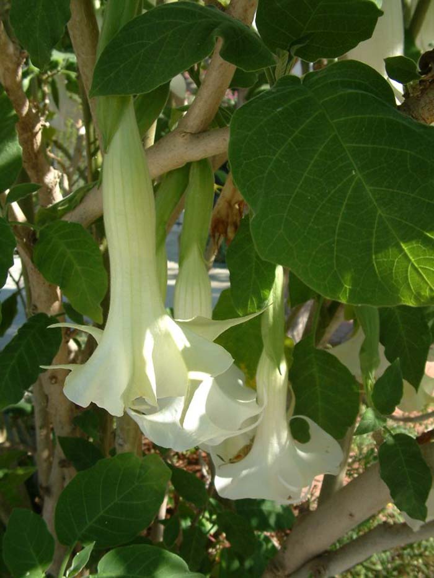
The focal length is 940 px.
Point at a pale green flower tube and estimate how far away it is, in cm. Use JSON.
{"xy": [136, 297], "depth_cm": 62.9}
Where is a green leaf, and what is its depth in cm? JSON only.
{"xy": [111, 500], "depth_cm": 87.6}
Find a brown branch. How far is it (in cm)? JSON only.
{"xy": [160, 164], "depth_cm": 72.4}
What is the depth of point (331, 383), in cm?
90.1
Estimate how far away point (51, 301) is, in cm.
99.3
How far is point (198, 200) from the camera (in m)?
0.71
